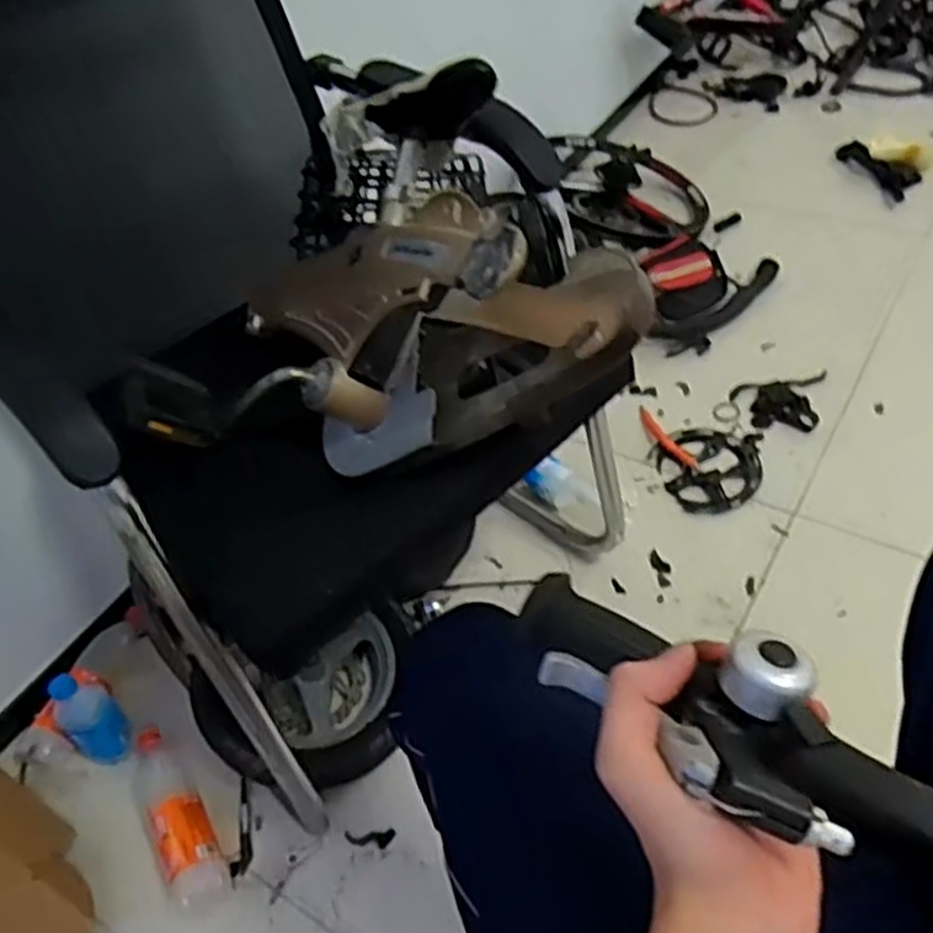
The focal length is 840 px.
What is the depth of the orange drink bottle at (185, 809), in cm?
102.7
